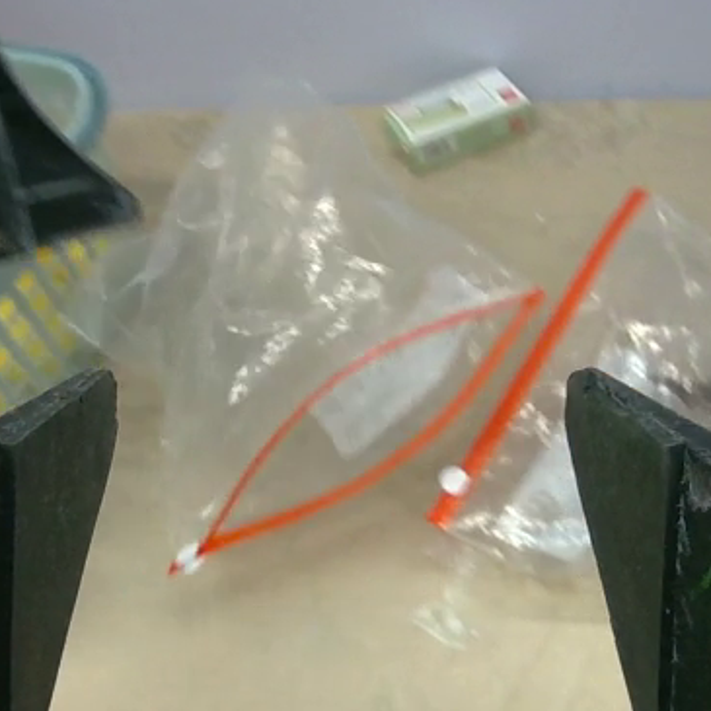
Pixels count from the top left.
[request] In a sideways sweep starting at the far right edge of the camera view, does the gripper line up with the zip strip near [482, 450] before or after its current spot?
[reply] before
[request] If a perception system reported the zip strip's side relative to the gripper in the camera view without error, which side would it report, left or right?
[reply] right
